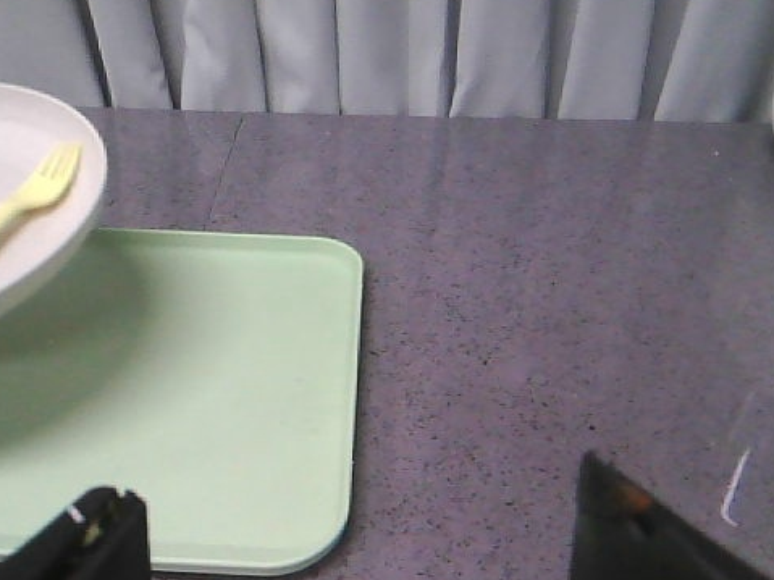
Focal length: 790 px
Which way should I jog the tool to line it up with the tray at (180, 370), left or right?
left
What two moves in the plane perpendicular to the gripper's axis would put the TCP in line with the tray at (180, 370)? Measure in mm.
left: 93 millimetres, down: 110 millimetres
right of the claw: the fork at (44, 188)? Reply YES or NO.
NO
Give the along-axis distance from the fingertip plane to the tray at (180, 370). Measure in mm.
303 millimetres
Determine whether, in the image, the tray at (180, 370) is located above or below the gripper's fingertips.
above
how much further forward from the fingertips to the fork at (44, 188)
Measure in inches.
13.4 inches
